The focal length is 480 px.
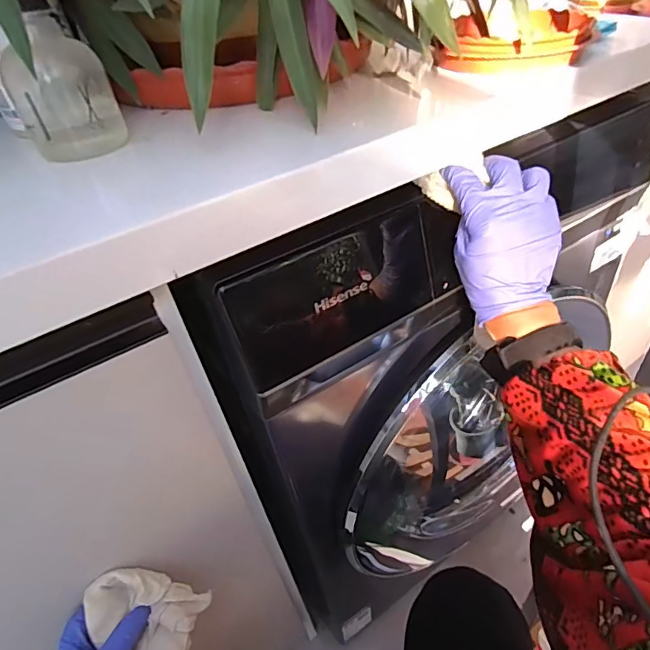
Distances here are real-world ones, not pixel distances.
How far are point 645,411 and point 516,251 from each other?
0.156 meters

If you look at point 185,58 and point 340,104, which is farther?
point 340,104

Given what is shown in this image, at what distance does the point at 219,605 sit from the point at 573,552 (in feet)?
2.038

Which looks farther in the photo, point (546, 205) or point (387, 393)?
point (387, 393)

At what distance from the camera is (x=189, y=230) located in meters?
0.322

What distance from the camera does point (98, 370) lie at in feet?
1.340

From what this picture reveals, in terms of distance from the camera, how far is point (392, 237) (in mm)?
494

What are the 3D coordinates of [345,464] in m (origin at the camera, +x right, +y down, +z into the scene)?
(0.025, 0.163, 0.536)

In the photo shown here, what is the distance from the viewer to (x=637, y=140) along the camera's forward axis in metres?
0.579

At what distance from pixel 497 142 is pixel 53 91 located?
369 mm

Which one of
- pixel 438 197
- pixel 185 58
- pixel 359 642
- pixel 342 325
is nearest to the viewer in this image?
pixel 185 58

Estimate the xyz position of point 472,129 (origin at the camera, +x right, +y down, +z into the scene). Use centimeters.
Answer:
(13.7, -17.7, 44.6)

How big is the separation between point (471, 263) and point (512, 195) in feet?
0.204

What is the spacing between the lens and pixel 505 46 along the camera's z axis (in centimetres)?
45.3

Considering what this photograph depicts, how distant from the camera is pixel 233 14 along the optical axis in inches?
15.67

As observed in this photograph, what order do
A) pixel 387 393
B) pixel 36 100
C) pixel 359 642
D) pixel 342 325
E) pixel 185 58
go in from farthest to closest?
pixel 359 642, pixel 342 325, pixel 387 393, pixel 36 100, pixel 185 58

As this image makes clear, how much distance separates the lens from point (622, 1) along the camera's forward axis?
3.680 feet

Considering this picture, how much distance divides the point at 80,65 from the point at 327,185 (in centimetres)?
21.1

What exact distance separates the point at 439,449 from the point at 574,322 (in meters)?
0.287

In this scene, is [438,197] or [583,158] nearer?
[438,197]

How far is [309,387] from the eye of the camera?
0.434 meters

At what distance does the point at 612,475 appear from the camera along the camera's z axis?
303 millimetres

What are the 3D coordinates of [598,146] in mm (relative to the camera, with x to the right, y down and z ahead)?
(314, -202, 543)
